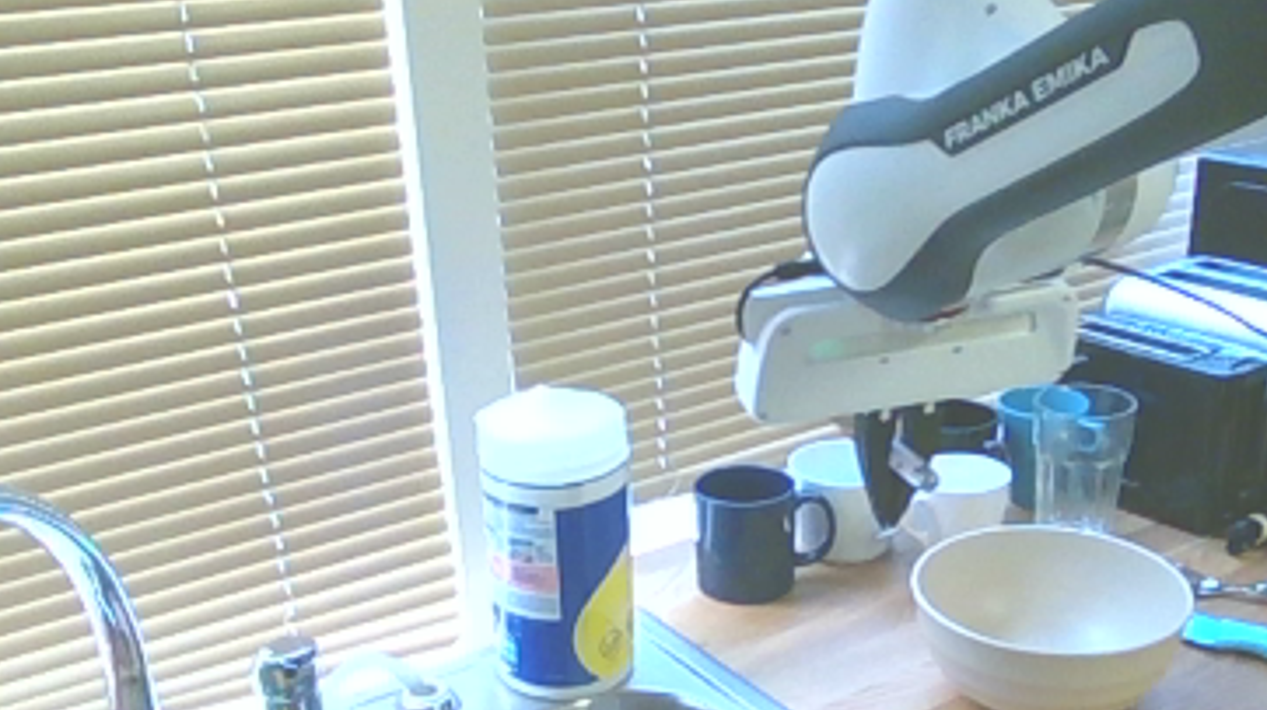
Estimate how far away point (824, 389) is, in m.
0.79
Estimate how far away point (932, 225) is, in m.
0.57
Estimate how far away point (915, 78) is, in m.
0.67
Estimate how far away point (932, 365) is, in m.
0.80
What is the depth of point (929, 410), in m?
0.83
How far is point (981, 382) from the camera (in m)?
0.81
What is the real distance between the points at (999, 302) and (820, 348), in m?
0.10
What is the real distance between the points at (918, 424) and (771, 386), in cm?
10.8
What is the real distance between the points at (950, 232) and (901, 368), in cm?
23.3
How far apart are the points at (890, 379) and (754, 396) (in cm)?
8.2
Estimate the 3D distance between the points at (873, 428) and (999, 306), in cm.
10.4
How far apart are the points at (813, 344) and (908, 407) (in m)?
0.09
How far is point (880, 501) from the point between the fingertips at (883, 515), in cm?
2.5
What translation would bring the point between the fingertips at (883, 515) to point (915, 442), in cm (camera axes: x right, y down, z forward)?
1.0, -4.5, -4.5
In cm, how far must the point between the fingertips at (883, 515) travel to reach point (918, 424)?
7.7
